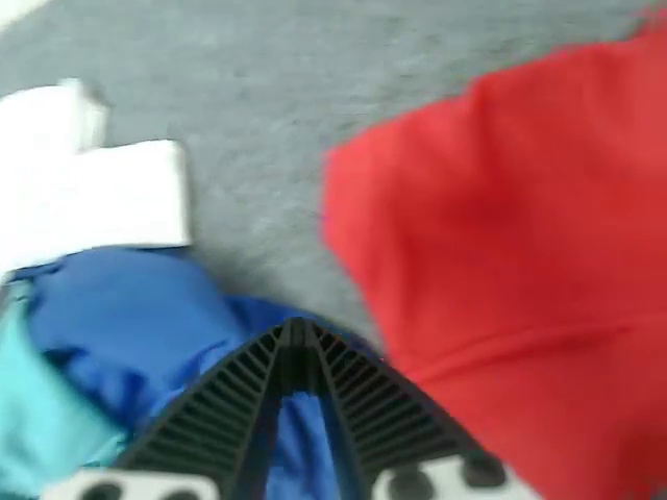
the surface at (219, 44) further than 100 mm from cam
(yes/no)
Yes.
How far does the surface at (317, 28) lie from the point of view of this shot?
Roughly 28.6 cm from the viewpoint.
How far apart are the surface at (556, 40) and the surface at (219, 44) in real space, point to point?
The distance is about 20.0 cm.
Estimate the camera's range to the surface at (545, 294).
21.3 cm.
